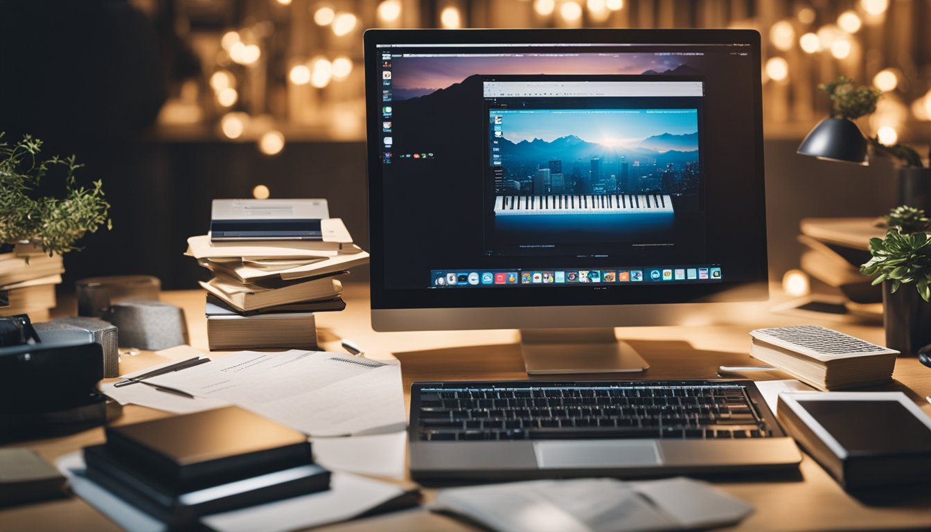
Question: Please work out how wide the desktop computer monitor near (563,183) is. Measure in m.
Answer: 0.44

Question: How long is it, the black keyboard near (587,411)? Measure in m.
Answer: 0.34

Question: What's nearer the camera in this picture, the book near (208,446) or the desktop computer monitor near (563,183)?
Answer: book

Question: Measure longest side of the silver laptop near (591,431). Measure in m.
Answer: 0.34

